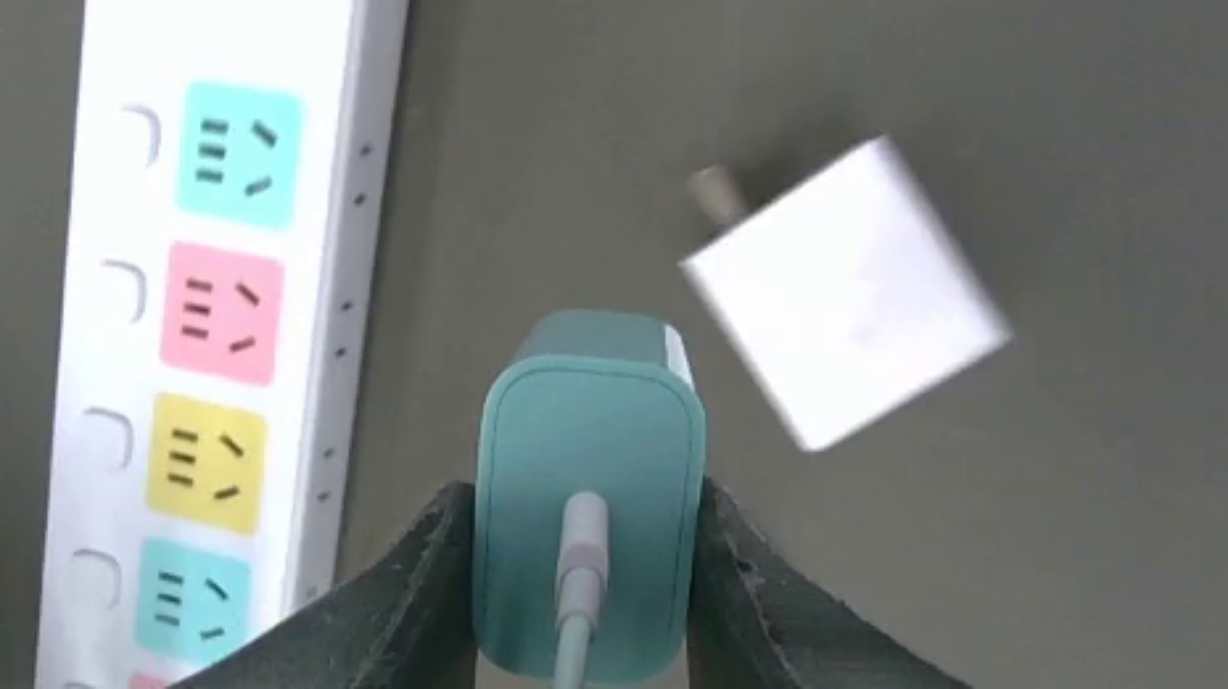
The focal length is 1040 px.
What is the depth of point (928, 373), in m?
0.24
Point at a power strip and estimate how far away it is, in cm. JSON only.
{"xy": [231, 378], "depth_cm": 27.6}
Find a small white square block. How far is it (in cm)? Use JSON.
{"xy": [851, 294], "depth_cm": 23.9}
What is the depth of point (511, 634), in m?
0.13
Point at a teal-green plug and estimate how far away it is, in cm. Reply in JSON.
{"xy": [590, 497], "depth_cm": 12.8}
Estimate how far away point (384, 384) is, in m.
0.30
